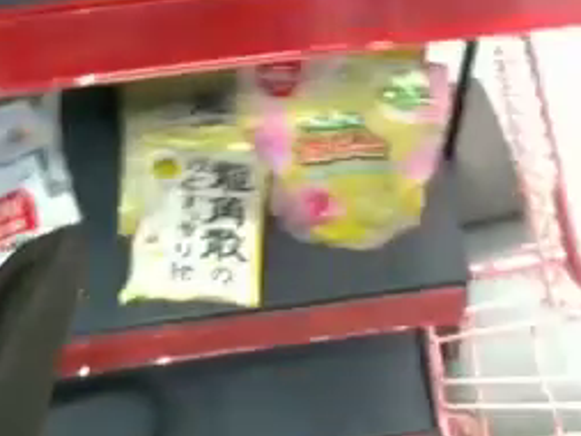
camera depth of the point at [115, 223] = 30.5 inches
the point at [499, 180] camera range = 49.3 inches
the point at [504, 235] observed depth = 47.3 inches
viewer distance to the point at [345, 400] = 43.3 inches
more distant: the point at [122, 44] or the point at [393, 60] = the point at [393, 60]
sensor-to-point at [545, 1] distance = 14.1 inches
